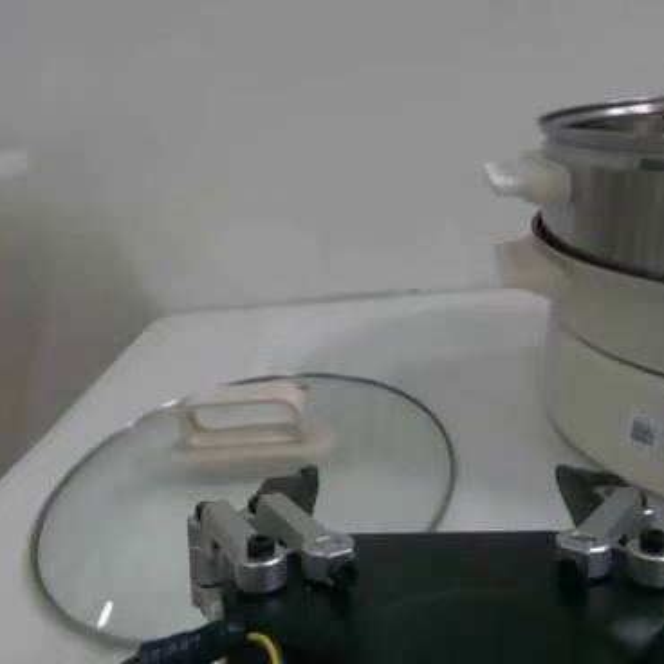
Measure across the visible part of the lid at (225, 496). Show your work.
Actual size: about 28.8 cm
Edge pixels: (34, 576), (431, 412)
Size in the image = sqrt((431 - 34)^2 + (576 - 412)^2) = 430 px
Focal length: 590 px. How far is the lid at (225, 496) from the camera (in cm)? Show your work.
Distance from the camera = focal length * actual size / size in the image = 590 * 28.8 / 430 = 39.5 cm
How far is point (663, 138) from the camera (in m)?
0.281
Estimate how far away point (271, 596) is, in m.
0.151
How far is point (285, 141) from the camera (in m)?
0.658
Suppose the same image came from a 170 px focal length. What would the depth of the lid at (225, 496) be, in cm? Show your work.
Distance from the camera = focal length * actual size / size in the image = 170 * 28.8 / 430 = 11.4 cm
